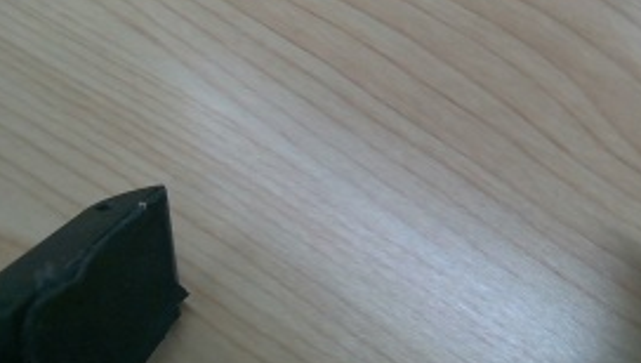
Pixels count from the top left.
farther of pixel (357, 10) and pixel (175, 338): pixel (357, 10)
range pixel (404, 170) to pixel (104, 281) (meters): 0.065
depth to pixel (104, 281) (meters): 0.070
